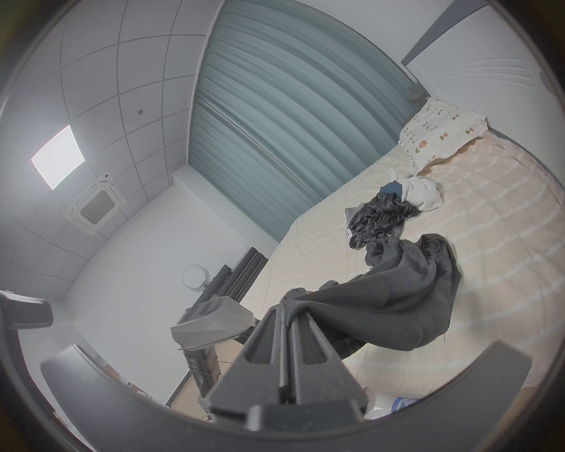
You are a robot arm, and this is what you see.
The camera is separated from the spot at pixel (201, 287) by 274 cm.
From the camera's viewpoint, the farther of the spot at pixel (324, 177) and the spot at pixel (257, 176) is the spot at pixel (257, 176).
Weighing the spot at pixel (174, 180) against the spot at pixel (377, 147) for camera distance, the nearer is the spot at pixel (377, 147).
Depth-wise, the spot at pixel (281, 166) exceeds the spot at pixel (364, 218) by 144 cm.
